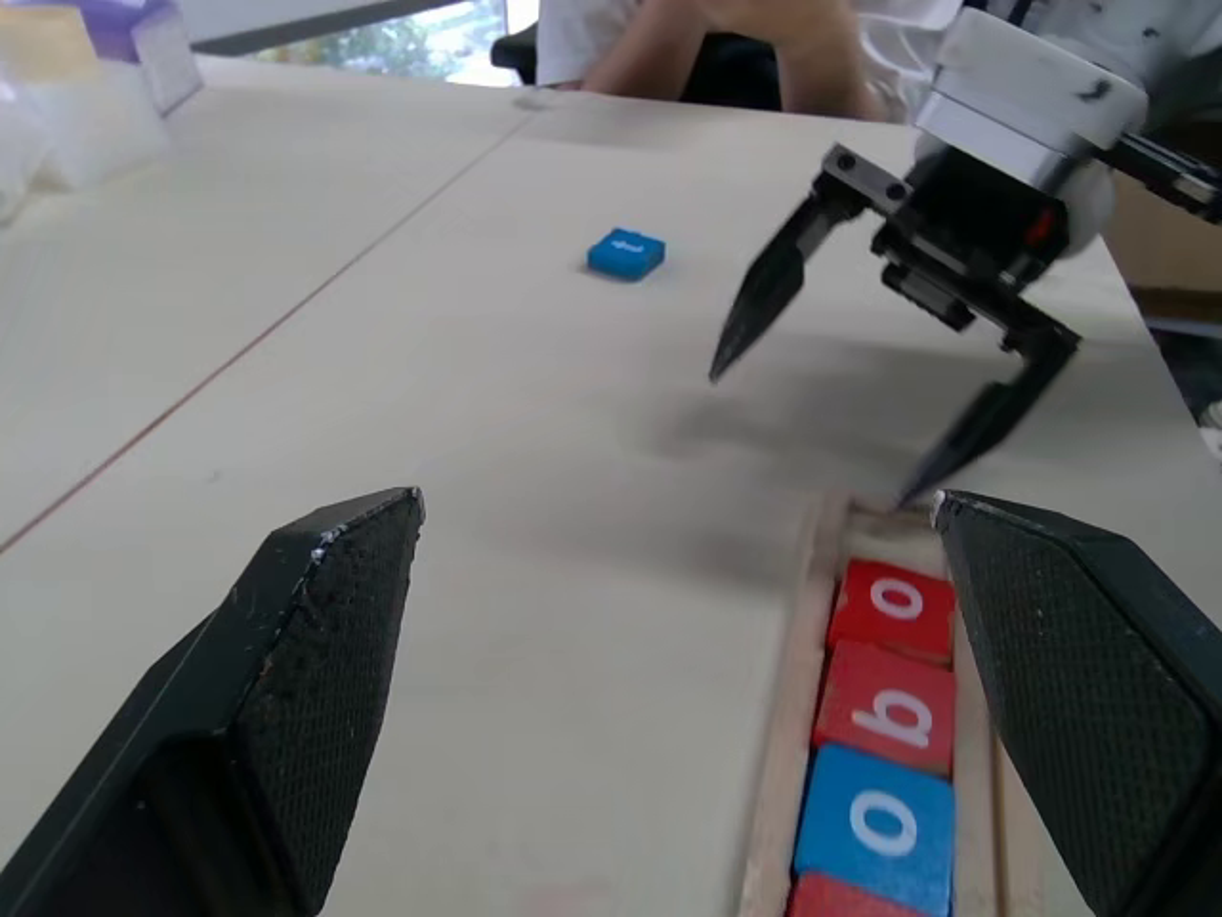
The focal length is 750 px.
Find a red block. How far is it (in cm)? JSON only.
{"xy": [888, 705], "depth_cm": 18.6}
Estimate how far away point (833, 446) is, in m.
0.28
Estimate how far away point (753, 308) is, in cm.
26.6
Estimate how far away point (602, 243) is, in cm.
38.1
